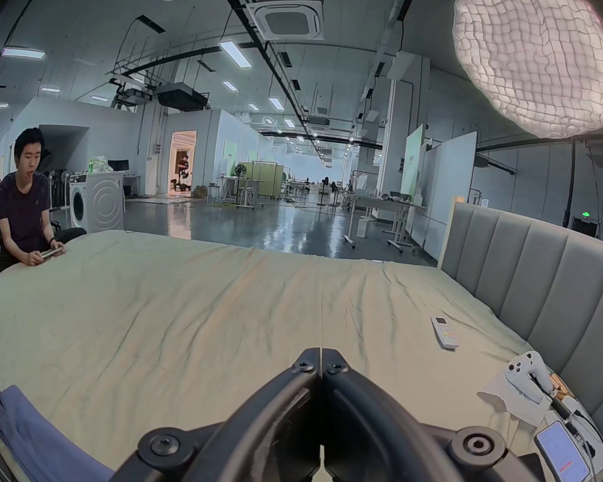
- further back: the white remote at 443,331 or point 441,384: The white remote at 443,331
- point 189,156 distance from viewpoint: 21.5 feet
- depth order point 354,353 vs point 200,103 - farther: Point 200,103
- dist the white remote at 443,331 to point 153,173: 27.0 feet
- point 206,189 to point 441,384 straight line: 23.4 feet
